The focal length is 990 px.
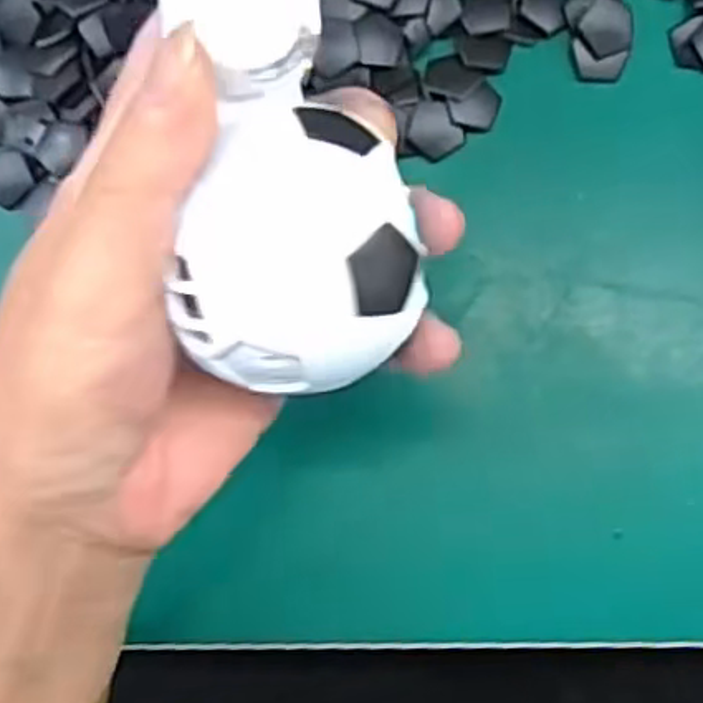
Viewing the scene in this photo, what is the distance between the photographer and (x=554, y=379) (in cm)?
31.2

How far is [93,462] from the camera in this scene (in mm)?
213

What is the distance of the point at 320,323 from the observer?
7.78 inches

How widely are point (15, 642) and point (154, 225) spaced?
0.105 meters

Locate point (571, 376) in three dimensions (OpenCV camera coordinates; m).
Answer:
(0.070, 0.008, 0.311)

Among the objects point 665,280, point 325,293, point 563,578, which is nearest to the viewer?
point 325,293

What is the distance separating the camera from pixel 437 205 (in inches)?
8.80

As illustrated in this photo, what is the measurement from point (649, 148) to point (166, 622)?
0.696 ft

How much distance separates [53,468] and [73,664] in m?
0.060

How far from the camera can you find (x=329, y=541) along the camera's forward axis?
322 millimetres

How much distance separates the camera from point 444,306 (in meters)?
0.315

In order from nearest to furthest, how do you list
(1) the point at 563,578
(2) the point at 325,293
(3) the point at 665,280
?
(2) the point at 325,293
(3) the point at 665,280
(1) the point at 563,578

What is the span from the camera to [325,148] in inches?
7.81

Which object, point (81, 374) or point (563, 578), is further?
point (563, 578)

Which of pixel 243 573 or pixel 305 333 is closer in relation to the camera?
pixel 305 333

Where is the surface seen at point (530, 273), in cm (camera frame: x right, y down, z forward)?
(5.7, -2.5, 31.2)

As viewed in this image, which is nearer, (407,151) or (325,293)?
(325,293)

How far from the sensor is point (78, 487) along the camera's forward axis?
0.215 metres

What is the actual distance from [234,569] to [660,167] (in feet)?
0.612

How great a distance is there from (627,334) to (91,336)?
6.99 inches

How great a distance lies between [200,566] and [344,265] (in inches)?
5.71

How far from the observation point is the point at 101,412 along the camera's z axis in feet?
0.676

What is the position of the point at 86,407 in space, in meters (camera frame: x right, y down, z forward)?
(-0.054, 0.011, 0.203)
